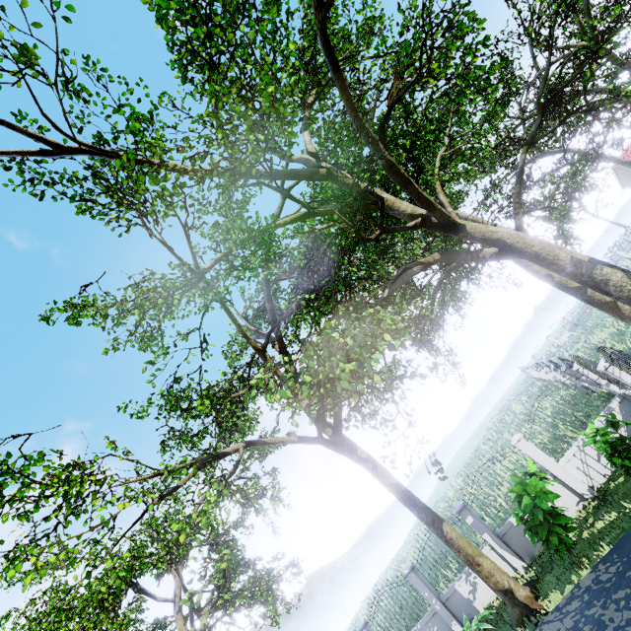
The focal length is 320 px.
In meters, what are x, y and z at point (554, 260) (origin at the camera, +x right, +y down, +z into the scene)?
(5.06, -1.16, 6.68)

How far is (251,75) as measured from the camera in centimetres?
1005

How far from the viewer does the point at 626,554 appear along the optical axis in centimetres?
718

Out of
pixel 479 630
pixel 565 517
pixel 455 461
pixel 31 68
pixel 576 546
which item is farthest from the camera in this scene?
pixel 455 461

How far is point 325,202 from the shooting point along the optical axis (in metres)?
13.5

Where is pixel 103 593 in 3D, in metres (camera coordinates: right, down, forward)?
(-9.57, 12.50, 14.21)

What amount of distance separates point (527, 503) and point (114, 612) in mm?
17103

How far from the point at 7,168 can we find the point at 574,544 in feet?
56.8

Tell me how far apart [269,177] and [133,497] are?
9.21 meters

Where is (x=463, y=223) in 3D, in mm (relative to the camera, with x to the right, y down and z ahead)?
(3763, -2338, 8000)

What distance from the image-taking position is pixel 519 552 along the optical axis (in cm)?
1067

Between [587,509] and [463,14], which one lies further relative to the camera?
[587,509]

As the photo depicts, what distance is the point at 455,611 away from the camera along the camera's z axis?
1130 centimetres

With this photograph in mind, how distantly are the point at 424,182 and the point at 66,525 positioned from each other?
1455cm

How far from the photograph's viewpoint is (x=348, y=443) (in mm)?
11930

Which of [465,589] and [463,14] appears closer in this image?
[463,14]

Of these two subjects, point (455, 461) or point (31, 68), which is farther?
point (455, 461)

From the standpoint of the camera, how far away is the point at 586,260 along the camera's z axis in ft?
20.9

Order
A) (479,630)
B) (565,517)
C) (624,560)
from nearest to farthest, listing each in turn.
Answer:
(624,560)
(565,517)
(479,630)

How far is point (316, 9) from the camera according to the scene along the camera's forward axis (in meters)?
5.65

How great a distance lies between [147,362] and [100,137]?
21.6 ft

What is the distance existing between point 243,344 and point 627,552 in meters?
19.5

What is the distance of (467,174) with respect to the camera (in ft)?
105
